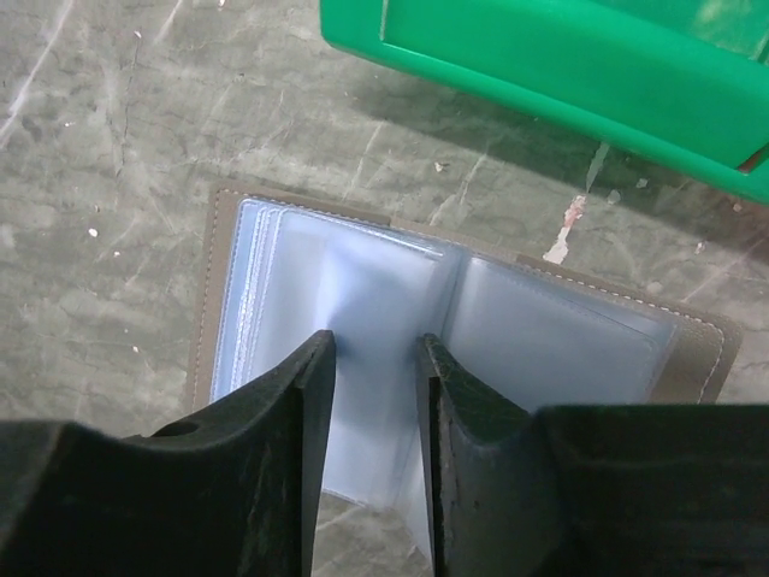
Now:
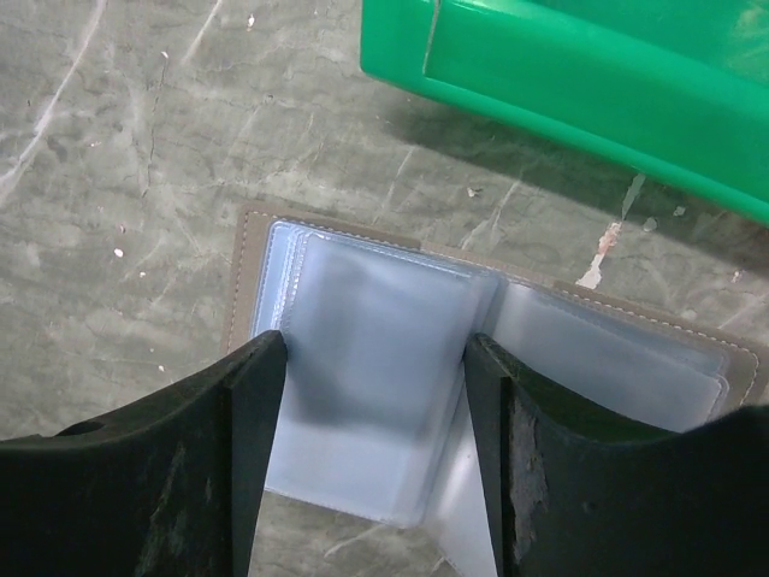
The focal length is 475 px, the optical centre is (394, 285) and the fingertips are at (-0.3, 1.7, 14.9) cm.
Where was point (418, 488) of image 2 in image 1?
[389, 469]
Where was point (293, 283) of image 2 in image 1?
[263, 259]
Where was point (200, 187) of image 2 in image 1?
[173, 165]
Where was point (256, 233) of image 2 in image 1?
[228, 211]
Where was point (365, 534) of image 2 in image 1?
[340, 517]
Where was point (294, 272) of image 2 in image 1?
[264, 248]
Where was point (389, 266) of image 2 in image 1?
[358, 241]
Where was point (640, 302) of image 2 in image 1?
[605, 275]
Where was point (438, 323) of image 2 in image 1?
[407, 298]
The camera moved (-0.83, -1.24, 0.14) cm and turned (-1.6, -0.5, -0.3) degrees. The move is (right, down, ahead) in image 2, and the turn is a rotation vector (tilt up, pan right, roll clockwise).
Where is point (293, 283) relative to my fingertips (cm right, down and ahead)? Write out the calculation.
Match in image 1: (263, 259)
Lens distortion: small
Without the rotation = (263, 259) rotated by (1.6, 0.5, 0.3) degrees = (267, 245)
Parallax in y = 245 - 283 = -38 px
Pixels from centre = 245 - 285 = -40 px
Depth = (focal length * move down - pixels from centre * move ahead) / parallax = (475 * (-1.24) - (-40) * 0.14) / (-38) = (-589 - (-5.6)) / (-38) = -583.4 / (-38) = 15.4 cm
Right of the camera = (x - centre x) * depth / focal length = (293 - 394) * 15.4 / 475 = -3.3 cm
Down from the camera = (y - centre y) * depth / focal length = (283 - 285) * 15.4 / 475 = -0.1 cm
Offset = (right, down, depth) - fingertips = (-3.3, -0.1, 15.4) - (-0.3, 1.7, 14.9) = (-3.0, -1.8, 0.5) cm
Would the fingertips close on that exact spot? no
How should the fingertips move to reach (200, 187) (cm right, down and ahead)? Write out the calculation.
Match in image 1: (173, 165)
Lens distortion: small
Without the rotation = (173, 165) rotated by (1.6, 0.5, 0.3) degrees = (177, 150)
Parallax in y = 150 - 187 = -37 px
Pixels from centre = 150 - 285 = -135 px
Depth = (focal length * move down - pixels from centre * move ahead) / parallax = (475 * (-1.24) - (-135) * 0.14) / (-37) = (-589 - (-18.9)) / (-37) = -570.1 / (-37) = 15.4 cm
Right of the camera = (x - centre x) * depth / focal length = (200 - 394) * 15.4 / 475 = -6.3 cm
Down from the camera = (y - centre y) * depth / focal length = (187 - 285) * 15.4 / 475 = -3.2 cm
Offset = (right, down, depth) - fingertips = (-6.3, -3.2, 15.4) - (-0.3, 1.7, 14.9) = (-6.0, -4.9, 0.5) cm
Would the fingertips close on that exact spot? no
